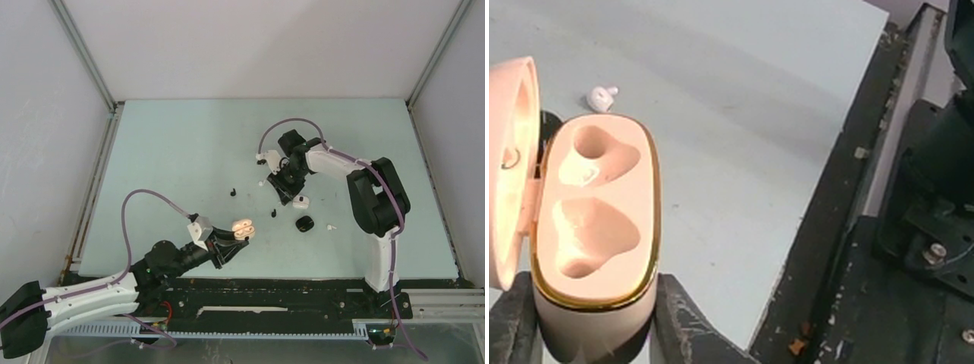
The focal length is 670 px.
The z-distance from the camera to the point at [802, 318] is 385 millimeters.
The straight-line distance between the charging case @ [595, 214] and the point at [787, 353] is 265 millimeters.
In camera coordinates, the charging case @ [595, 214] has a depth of 118 millimeters.
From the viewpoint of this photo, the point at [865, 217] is 446 millimeters away.
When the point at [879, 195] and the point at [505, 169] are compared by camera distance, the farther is the point at [879, 195].
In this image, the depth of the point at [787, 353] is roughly 363 millimeters.
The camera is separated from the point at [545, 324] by 112 millimeters.
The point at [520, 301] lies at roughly 118 millimeters from the camera.
